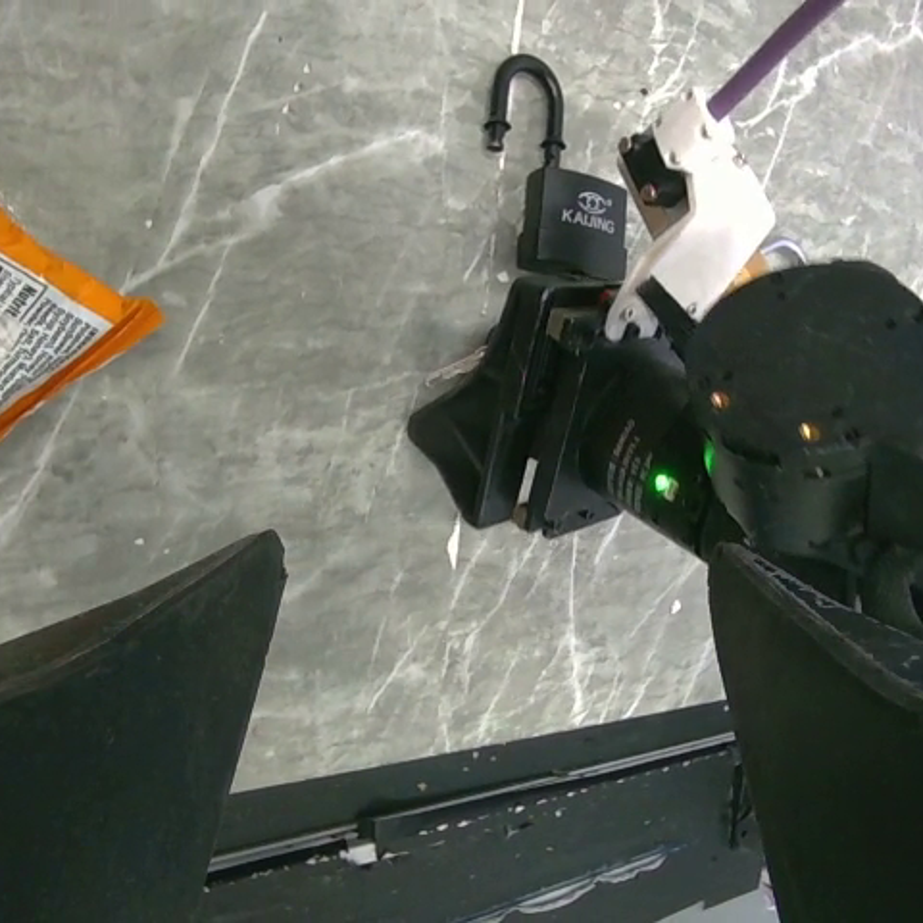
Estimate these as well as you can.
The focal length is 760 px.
Prompt: How far into the scene is the black padlock, counting from the camera?
A: 68 cm B: 124 cm C: 37 cm
Response: C

Prompt: Left of the end effector or right of it, where's the black padlock?
A: right B: left
Response: A

